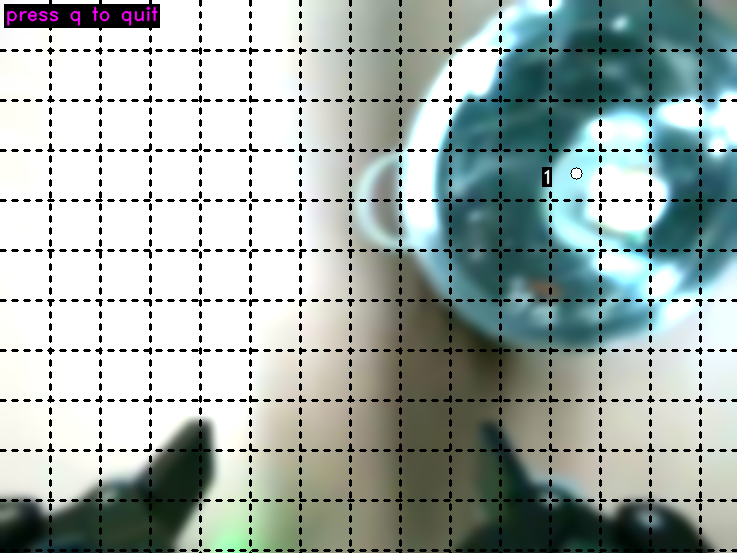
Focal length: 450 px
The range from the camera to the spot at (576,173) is 0.262 meters.
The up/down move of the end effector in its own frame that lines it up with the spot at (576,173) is 0.101 meters up.
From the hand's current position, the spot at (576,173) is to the right.
